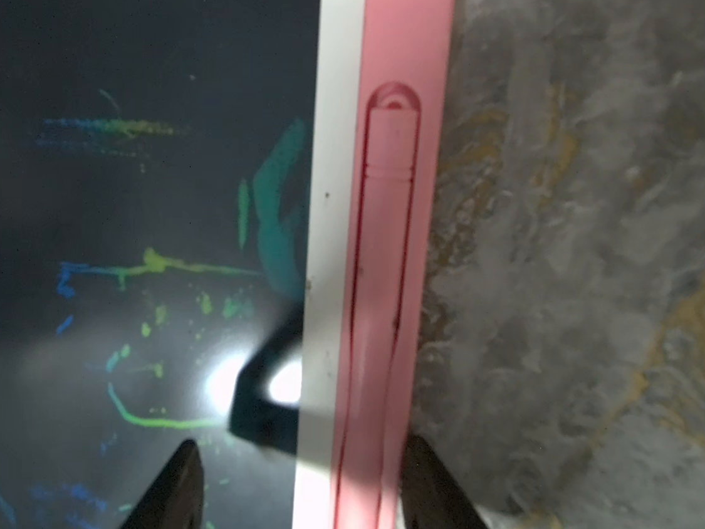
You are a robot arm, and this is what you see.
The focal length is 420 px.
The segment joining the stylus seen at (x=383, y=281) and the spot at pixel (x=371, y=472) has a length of four centimetres.
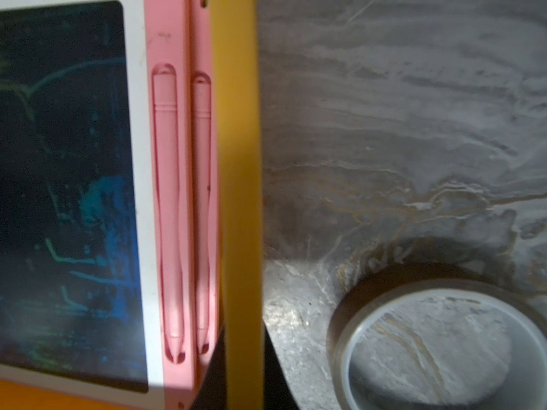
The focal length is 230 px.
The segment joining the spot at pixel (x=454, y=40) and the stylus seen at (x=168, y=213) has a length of thirteen centimetres.
